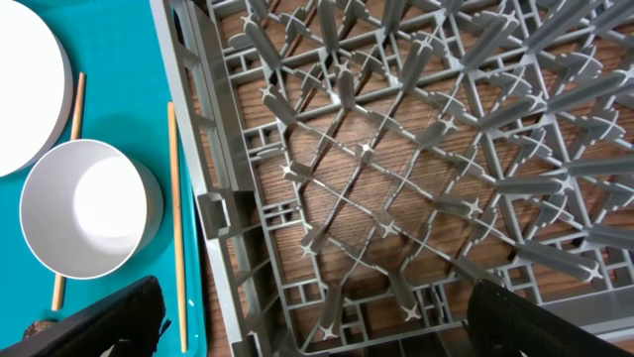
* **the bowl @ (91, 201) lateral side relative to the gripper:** left
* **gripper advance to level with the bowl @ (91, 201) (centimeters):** 20
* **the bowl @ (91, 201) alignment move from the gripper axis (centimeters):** 22 left; 8 down
